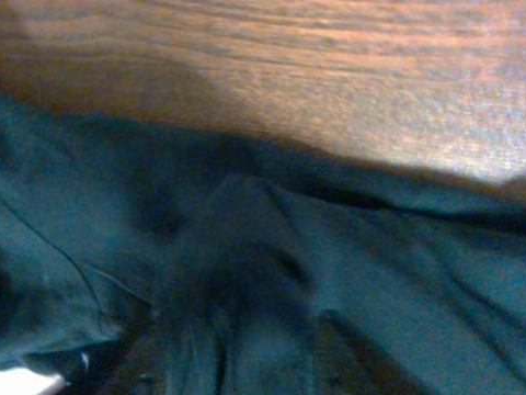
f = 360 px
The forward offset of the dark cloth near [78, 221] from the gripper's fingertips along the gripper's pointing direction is 5.4 cm.
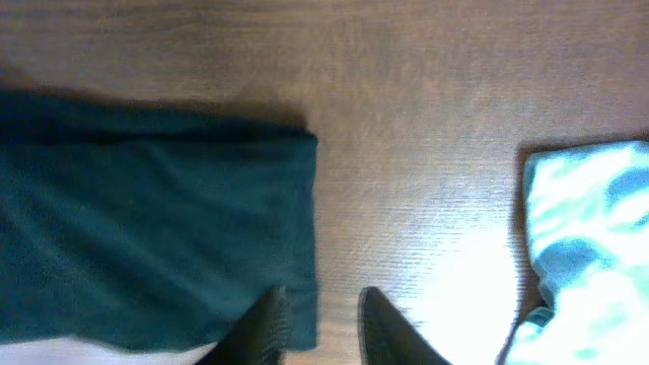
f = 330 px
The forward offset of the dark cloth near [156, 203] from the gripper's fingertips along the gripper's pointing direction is 6.6 cm.
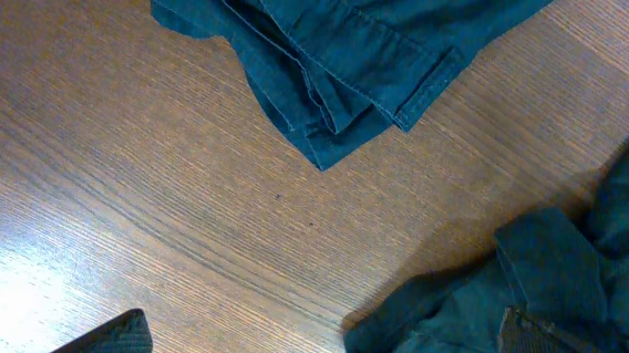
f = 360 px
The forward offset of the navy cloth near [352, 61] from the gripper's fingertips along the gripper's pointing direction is 15.0 cm.
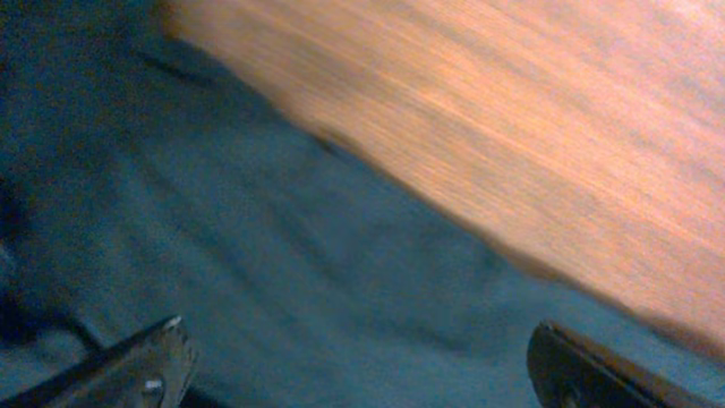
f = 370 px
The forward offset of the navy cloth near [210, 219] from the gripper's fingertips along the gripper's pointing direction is 7.3 cm.
